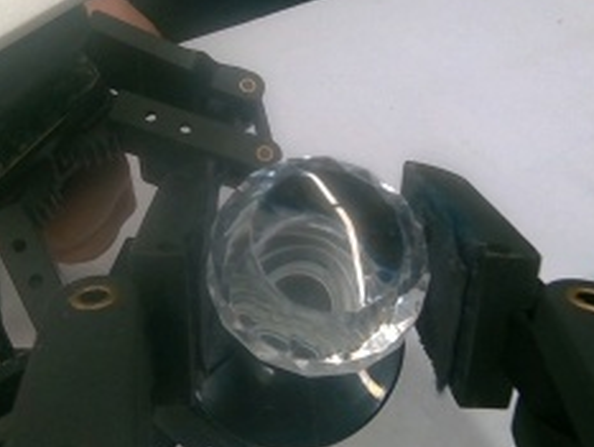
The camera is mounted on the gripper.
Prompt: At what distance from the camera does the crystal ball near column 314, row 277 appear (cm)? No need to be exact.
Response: 9

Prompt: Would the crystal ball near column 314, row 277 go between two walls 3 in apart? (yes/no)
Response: Yes.

